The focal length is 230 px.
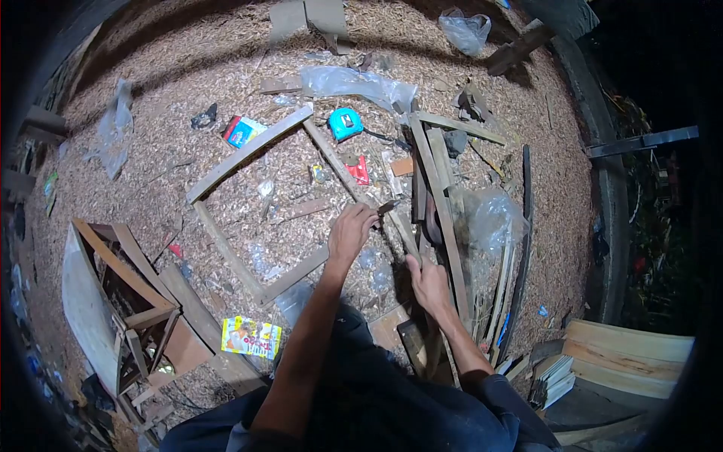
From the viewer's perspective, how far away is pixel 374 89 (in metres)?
0.54

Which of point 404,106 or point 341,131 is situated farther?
point 404,106

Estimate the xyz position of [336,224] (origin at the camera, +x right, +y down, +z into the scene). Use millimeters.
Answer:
(-38, -3, 464)

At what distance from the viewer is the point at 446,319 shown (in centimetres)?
37.5

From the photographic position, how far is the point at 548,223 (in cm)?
71.1

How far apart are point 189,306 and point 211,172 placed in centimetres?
32.6

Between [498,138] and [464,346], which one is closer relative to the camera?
[464,346]

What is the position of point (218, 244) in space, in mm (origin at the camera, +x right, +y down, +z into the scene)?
(-306, 39, 453)

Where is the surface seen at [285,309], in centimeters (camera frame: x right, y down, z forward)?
(-16.3, 19.3, 50.0)

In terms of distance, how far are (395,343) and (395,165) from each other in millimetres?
465

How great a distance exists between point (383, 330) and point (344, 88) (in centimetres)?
63.2

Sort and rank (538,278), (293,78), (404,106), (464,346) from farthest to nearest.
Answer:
(538,278), (404,106), (293,78), (464,346)

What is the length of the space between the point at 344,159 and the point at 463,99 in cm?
42.5

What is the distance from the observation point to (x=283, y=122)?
46.2cm

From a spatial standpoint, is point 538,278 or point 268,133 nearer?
point 268,133

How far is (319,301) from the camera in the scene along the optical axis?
1.197 ft

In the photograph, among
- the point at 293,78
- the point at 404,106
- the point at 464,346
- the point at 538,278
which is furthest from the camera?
the point at 538,278

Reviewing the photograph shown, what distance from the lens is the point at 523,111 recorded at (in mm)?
657

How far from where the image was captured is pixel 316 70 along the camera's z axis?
517 millimetres

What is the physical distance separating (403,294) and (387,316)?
0.07m

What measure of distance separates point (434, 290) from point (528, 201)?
0.56m

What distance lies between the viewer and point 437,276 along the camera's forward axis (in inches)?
15.97

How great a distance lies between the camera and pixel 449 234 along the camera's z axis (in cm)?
51.2
